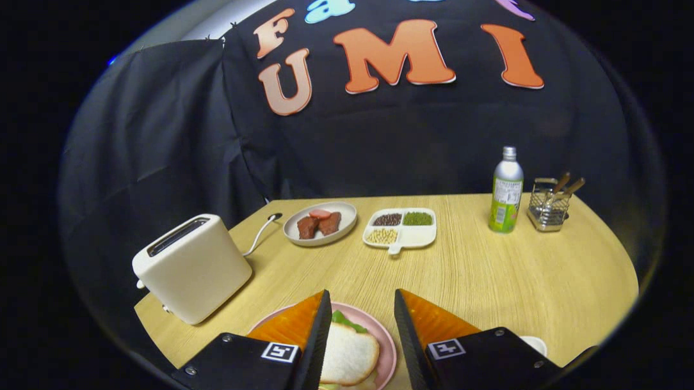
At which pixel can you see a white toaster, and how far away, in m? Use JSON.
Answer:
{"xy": [192, 268], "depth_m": 0.259}

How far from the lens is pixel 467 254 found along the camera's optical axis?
0.33 m

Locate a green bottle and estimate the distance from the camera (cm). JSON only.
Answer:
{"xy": [506, 192], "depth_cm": 31.2}

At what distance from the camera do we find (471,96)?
488 mm

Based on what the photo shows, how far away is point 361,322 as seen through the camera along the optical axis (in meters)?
0.22

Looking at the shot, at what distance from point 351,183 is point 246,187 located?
597 mm

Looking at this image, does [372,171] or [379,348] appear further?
[372,171]

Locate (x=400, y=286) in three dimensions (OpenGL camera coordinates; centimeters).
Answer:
(8.5, -16.8, -30.1)

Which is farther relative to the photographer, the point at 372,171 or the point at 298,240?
the point at 372,171

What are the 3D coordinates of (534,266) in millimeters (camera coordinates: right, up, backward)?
(325, -137, -234)

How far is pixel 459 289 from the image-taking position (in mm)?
258

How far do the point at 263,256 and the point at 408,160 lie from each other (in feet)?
1.82

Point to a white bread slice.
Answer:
[349, 355]

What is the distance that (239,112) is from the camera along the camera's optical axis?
96.1 centimetres

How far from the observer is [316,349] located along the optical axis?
0.239 feet

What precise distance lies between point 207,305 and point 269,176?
87.7 centimetres

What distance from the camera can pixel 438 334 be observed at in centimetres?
7.1

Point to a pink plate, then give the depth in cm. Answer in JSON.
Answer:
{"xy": [386, 353], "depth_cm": 16.9}

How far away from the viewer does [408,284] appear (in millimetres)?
301

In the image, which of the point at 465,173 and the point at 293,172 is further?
the point at 293,172

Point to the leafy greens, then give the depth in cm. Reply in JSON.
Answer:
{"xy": [343, 319], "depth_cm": 23.0}

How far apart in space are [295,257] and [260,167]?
0.77 metres
